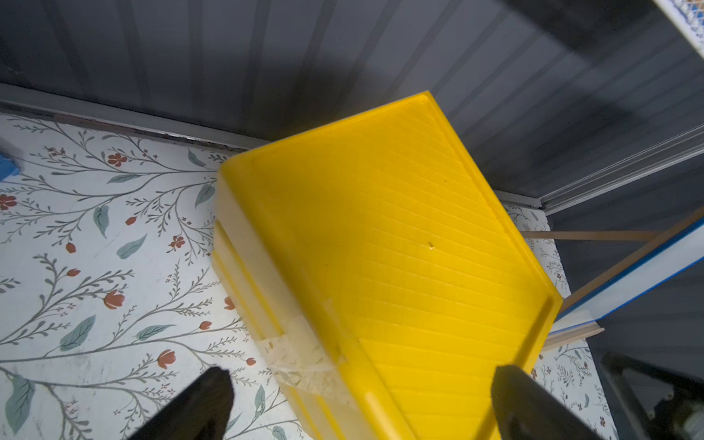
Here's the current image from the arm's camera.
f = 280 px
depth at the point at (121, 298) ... 11 inches
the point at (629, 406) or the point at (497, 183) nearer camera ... the point at (629, 406)
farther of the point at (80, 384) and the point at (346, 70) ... the point at (346, 70)
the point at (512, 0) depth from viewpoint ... 11 inches
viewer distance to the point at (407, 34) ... 12 inches
